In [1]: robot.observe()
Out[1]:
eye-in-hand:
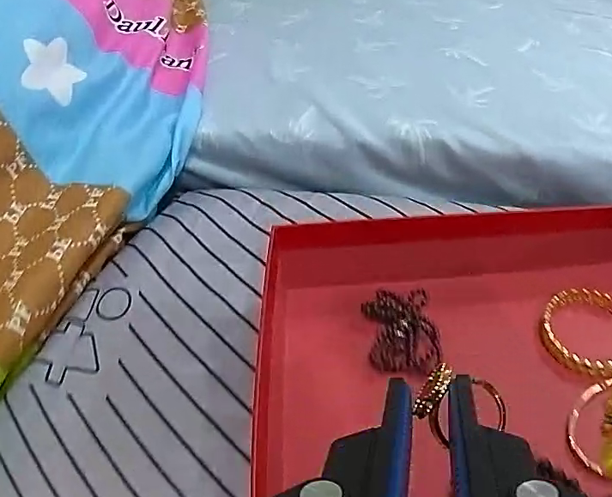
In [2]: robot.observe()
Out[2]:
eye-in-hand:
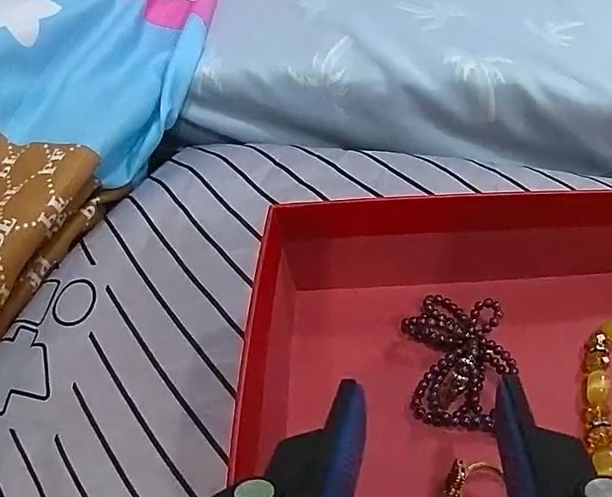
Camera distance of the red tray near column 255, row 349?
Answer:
0.157 meters, roughly.
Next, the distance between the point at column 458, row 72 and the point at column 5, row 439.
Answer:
0.282 meters
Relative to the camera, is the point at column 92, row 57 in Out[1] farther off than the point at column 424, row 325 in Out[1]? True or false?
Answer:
True.
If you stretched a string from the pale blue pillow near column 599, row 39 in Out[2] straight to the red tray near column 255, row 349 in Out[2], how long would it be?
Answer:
Best guess: 0.278 meters.
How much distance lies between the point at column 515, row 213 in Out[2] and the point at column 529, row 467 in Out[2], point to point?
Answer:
Around 0.121 meters.
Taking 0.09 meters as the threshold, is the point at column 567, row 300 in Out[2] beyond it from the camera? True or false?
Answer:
True.
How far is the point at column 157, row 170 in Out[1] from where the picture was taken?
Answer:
Maybe 0.379 meters.
